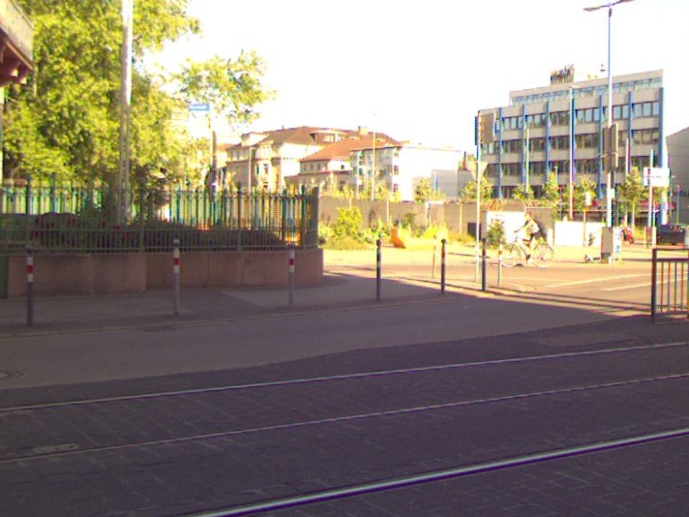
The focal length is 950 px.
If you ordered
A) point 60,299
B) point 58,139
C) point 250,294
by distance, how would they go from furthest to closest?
point 58,139
point 250,294
point 60,299

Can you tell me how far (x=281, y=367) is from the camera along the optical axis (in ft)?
27.8

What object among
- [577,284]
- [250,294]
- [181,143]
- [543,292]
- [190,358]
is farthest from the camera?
[181,143]

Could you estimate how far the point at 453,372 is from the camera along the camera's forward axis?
8.17 m

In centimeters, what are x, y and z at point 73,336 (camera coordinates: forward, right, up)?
(1117, -304, -84)

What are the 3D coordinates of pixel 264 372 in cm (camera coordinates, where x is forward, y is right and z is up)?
(826, -66, -93)

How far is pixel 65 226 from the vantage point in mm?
16190

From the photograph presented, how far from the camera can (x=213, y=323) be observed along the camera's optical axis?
1216 cm

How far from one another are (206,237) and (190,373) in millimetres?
10002

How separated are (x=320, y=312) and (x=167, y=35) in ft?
140

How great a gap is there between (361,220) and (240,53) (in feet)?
54.0

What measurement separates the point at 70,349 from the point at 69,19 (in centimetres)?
4404

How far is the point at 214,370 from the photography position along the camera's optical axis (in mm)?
8272

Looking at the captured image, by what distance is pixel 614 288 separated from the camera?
1762 cm

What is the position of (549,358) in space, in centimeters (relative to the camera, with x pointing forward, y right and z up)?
(900, 196, -92)

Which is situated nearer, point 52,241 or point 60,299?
point 60,299

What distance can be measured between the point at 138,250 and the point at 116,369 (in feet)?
26.4

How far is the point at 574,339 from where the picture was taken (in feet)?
33.7

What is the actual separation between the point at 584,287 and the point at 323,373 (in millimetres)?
10692

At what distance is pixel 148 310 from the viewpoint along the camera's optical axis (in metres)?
13.4

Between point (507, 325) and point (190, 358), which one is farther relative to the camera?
point (507, 325)

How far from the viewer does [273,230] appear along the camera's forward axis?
18.5 metres

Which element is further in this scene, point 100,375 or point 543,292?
point 543,292
